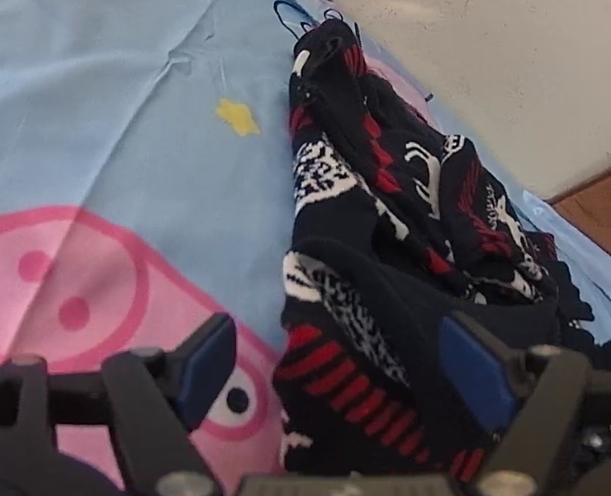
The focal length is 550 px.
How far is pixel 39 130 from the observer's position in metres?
0.181

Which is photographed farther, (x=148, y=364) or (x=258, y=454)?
(x=258, y=454)

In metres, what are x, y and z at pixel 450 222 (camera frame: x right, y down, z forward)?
(0.091, -0.015, 0.334)

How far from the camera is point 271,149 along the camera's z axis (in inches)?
11.19

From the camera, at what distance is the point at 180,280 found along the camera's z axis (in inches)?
7.78

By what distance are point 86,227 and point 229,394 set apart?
0.076 m

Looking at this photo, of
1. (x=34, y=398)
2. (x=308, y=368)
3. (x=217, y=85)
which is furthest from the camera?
(x=217, y=85)

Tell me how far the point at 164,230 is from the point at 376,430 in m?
0.108

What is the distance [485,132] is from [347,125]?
338 millimetres

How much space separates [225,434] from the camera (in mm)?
177

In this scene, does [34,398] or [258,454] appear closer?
[34,398]

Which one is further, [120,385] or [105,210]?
[105,210]

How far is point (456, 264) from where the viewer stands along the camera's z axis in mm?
323

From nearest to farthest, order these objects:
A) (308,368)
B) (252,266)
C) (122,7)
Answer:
(308,368)
(252,266)
(122,7)

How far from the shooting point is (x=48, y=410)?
79 millimetres

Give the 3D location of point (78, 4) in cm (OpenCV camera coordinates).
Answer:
(-11.2, -11.4, 22.8)

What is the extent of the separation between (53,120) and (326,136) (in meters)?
0.148

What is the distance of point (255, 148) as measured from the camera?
274 millimetres

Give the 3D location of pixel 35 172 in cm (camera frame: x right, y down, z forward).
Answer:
(-9.5, -2.4, 17.2)

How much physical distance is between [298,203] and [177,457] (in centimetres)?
19.6

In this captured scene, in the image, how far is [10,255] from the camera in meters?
0.152

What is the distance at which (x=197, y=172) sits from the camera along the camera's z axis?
0.766 ft

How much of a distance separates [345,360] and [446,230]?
0.574 feet
